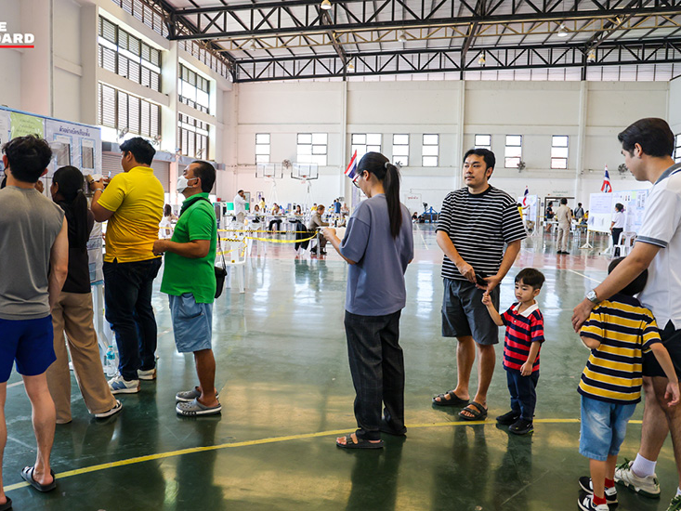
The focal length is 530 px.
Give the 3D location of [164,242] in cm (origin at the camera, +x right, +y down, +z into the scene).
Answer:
(-107, -8, 320)

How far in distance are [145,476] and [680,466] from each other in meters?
2.48

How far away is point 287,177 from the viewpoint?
28.6m

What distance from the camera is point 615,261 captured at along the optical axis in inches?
94.1

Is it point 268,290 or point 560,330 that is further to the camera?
point 268,290

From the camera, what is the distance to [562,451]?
10.0ft

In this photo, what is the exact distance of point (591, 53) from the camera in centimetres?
2413

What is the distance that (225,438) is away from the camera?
3.09 metres

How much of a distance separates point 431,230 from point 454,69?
342 inches

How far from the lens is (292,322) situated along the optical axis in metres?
6.12

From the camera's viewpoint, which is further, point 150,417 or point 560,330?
point 560,330

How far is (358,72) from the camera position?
87.1 feet

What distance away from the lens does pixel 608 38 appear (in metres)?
24.5

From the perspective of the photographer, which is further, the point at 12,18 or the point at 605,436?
the point at 12,18

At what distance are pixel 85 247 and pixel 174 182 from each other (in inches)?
789

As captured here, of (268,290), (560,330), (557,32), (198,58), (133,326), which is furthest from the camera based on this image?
(198,58)

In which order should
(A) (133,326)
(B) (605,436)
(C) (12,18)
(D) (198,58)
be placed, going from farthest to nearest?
(D) (198,58), (C) (12,18), (A) (133,326), (B) (605,436)

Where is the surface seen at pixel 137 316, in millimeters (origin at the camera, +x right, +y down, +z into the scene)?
(-1495, 447, 3859)

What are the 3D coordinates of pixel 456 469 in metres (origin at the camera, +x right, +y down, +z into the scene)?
(0.61, 1.12, 2.80)

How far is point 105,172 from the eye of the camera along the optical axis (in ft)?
60.3

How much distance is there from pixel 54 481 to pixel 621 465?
2.82 meters

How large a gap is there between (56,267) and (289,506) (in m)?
1.53

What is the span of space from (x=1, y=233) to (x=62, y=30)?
15.6 metres
